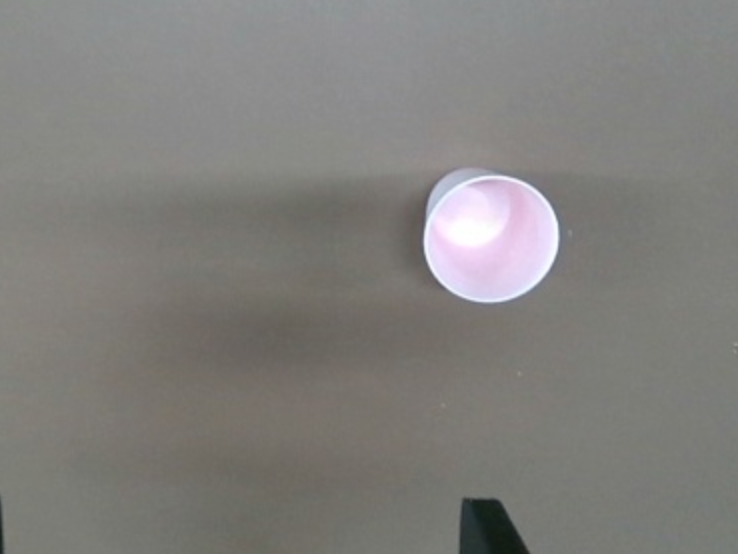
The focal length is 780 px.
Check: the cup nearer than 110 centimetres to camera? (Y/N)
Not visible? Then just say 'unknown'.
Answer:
Y.
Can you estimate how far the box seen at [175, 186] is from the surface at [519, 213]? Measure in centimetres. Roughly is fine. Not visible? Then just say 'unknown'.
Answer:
unknown
